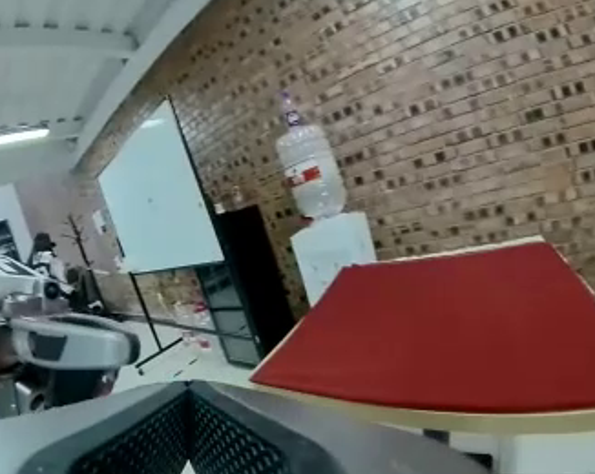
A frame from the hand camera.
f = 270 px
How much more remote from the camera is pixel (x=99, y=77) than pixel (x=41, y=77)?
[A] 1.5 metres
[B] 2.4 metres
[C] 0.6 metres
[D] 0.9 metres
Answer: [C] 0.6 metres
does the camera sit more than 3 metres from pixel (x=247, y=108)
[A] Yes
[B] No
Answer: [B] No
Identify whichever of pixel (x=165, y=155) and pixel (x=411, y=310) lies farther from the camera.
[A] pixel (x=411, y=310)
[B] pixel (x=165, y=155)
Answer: [B] pixel (x=165, y=155)
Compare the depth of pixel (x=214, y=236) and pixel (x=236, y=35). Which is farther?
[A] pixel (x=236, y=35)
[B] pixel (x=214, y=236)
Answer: [A] pixel (x=236, y=35)
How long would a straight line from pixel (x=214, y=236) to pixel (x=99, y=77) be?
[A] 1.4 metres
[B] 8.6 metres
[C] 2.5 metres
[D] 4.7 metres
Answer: [C] 2.5 metres
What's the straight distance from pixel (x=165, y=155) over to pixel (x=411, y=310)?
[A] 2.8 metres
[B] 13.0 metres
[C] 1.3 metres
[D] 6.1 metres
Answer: [C] 1.3 metres
